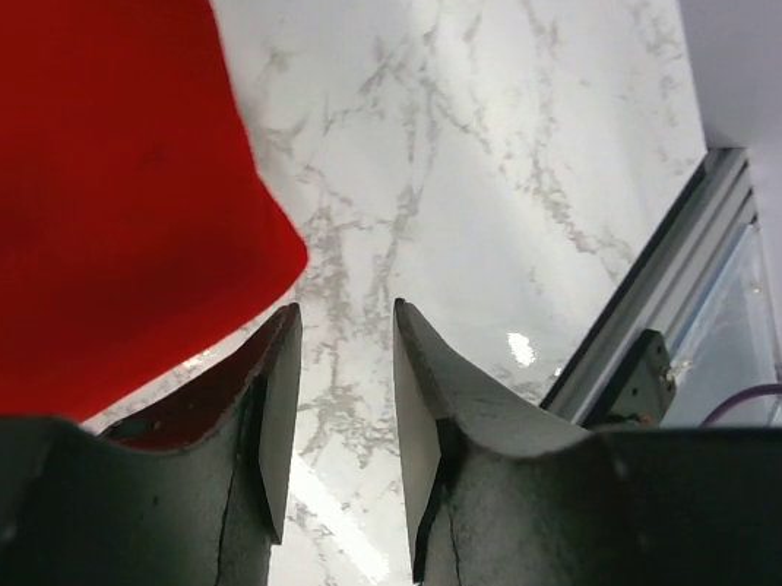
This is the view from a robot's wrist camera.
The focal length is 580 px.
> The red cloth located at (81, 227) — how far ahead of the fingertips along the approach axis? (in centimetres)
1.7
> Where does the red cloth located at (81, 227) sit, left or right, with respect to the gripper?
left
